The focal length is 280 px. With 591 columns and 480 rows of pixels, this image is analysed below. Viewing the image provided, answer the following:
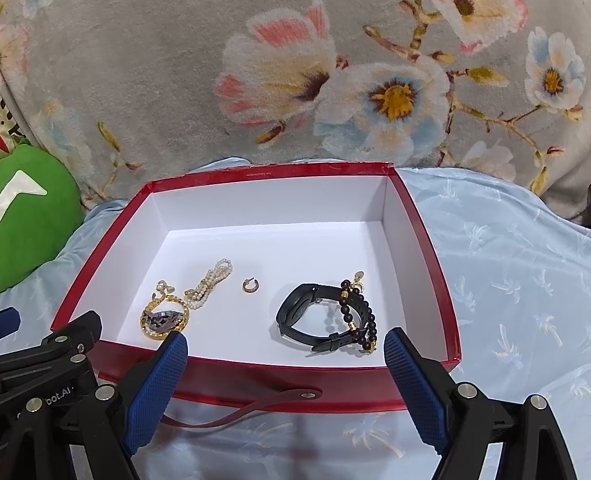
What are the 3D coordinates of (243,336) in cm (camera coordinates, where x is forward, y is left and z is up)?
(26.2, 5.1, -9.4)

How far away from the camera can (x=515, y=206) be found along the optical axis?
35.8cm

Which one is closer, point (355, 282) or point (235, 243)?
point (355, 282)

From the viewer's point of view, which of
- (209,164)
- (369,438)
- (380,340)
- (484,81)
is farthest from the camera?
(209,164)

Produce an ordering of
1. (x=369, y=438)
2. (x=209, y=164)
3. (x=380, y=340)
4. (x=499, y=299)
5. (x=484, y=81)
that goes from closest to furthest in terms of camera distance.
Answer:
(x=369, y=438)
(x=380, y=340)
(x=499, y=299)
(x=484, y=81)
(x=209, y=164)

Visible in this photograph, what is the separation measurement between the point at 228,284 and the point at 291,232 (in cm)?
10.9

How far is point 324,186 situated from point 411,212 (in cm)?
12.1

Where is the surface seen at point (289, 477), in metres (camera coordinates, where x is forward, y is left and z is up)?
(0.156, 0.003, -0.178)

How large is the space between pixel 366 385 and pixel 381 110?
369 mm

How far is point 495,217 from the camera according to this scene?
35.2 centimetres

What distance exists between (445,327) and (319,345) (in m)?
0.11

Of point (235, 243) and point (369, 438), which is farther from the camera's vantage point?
point (235, 243)

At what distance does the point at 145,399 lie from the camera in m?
0.07

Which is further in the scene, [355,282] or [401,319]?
[355,282]

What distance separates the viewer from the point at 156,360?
82 mm

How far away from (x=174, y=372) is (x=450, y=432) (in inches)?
3.78

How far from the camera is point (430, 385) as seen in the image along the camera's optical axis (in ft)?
0.23

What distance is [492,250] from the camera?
0.33m

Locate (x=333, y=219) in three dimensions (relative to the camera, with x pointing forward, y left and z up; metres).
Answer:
(0.375, -0.051, 0.028)

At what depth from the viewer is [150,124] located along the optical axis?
0.39 m

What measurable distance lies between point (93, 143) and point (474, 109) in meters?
0.66

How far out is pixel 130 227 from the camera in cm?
31.0

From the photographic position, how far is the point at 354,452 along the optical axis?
170 millimetres
